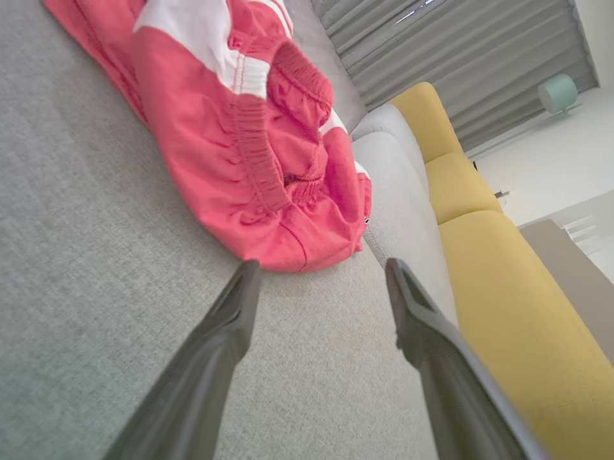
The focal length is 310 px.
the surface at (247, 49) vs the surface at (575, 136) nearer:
the surface at (247, 49)
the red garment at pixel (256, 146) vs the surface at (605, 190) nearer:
the red garment at pixel (256, 146)
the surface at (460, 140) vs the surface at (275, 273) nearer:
the surface at (275, 273)
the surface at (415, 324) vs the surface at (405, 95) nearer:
the surface at (415, 324)
